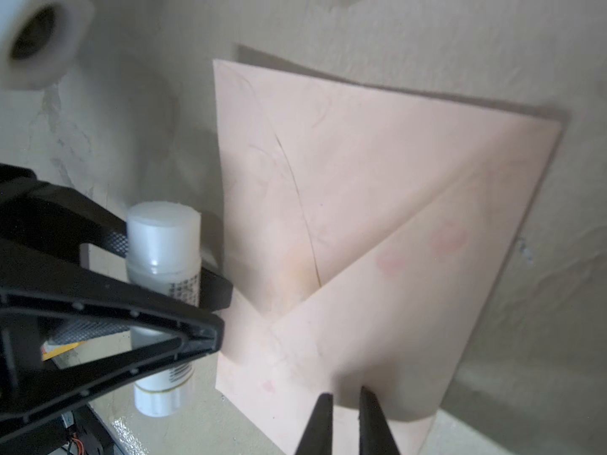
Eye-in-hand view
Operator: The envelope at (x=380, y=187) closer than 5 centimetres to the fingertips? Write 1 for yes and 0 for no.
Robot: 0
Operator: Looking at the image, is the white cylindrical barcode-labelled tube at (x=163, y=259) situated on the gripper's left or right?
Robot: left
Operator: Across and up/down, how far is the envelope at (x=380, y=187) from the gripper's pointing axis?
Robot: 12 millimetres to the right, 64 millimetres up
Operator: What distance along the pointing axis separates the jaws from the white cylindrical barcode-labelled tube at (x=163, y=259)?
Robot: 29 millimetres
